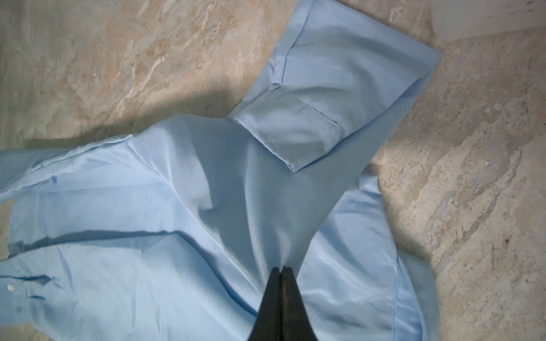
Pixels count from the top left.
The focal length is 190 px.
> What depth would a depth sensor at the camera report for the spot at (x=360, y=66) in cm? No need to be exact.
18
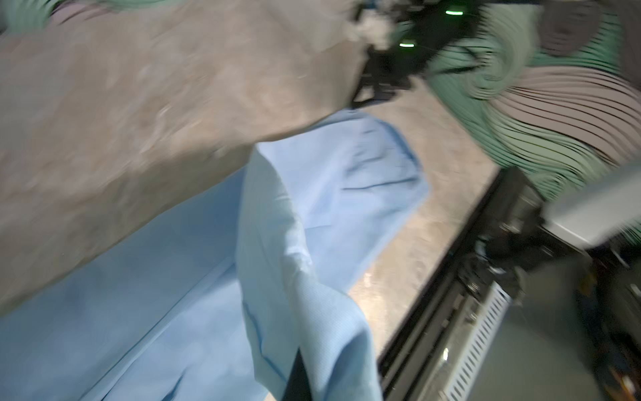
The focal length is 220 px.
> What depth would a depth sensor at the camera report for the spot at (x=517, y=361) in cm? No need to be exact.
42
